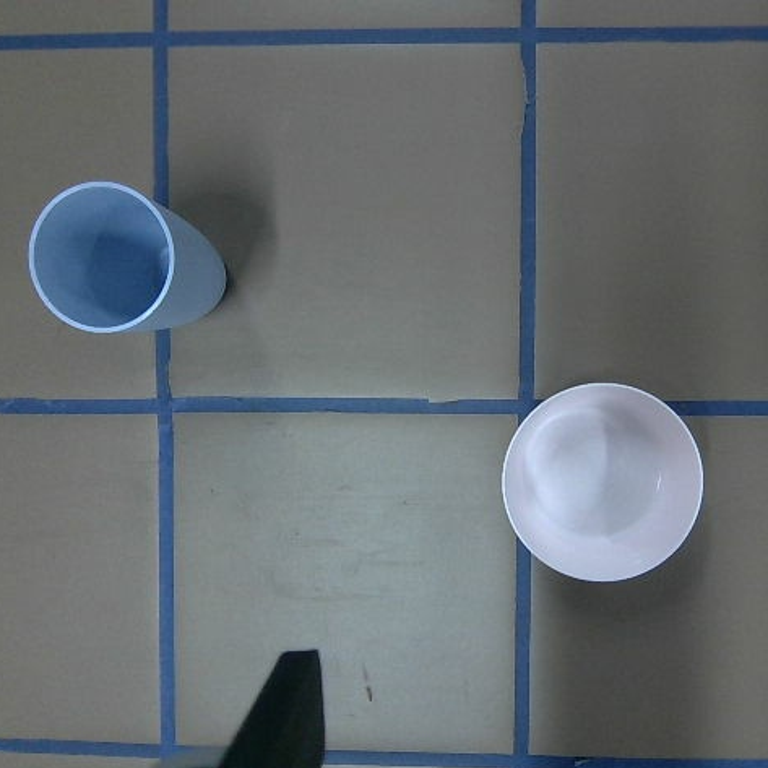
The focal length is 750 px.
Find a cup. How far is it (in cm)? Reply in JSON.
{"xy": [117, 263], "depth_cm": 46.9}
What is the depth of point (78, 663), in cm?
51.3
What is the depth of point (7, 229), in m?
0.503
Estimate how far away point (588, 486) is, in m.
0.493
